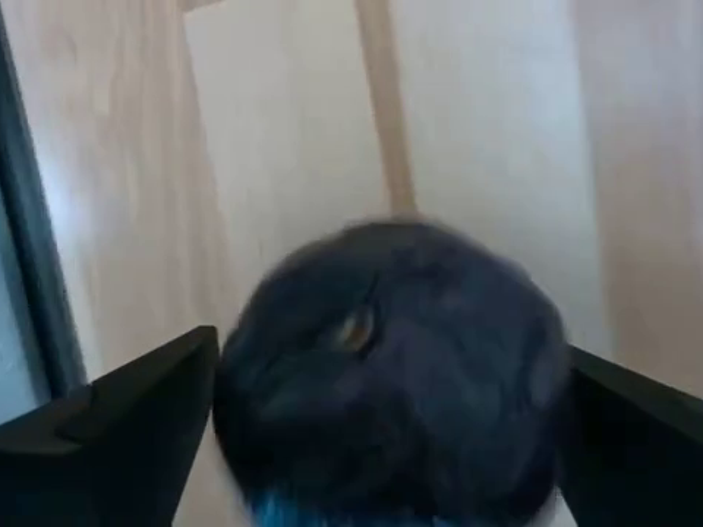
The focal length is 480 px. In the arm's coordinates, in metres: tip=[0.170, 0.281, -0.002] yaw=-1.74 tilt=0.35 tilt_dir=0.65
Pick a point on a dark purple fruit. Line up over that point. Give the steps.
Dark purple fruit: at (387, 365)
Spot straight below the gripper: (368, 345)
Offset right in the picture ≈ 0.010 m
Offset up in the picture ≈ 0.009 m, ignoring height (the point only appears below the landing spot because of the viewpoint)
Picture right, in the arm's axes = (cos(yaw), sin(yaw)) = (cos(-1.74), sin(-1.74)) = (-0.168, -0.986)
Picture up, in the arm's axes = (-sin(yaw), cos(yaw)) = (0.986, -0.168)
Move = offset right × picture right + offset up × picture up = 0.010 × (-0.168, -0.986) + 0.009 × (0.986, -0.168) = (0.007, -0.011) m
New position = tip + move = (0.170, 0.281) + (0.007, -0.011) = (0.177, 0.270) m
Length of the move = √(0.007² + (-0.011)²) = 0.013 m
Lined up already (within 0.02 m)? 0.013 < 0.02, so yes
